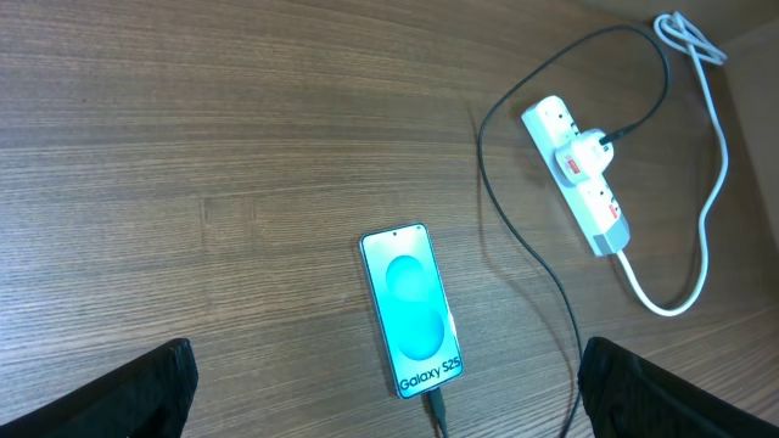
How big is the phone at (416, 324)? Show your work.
True size ≈ 14.6 cm
Opposite edges: (391, 229), (433, 387)
Apparent size = sqrt((433 - 391)^2 + (387 - 229)^2) = 163 px
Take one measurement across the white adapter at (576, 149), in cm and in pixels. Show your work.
True size ≈ 20.3 cm
Opposite edges: (548, 97), (626, 242)
Apparent size = sqrt((626 - 548)^2 + (242 - 97)^2) = 165 px
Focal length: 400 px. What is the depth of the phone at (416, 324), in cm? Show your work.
Distance from the camera = focal length * true size / apparent size = 400 * 14.6 / 163 = 35.8 cm
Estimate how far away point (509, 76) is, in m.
0.49
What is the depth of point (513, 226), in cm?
44.1
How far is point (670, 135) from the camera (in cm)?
63.4
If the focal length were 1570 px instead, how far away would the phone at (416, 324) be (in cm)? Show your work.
Distance from the camera = focal length * true size / apparent size = 1570 * 14.6 / 163 = 140.6 cm
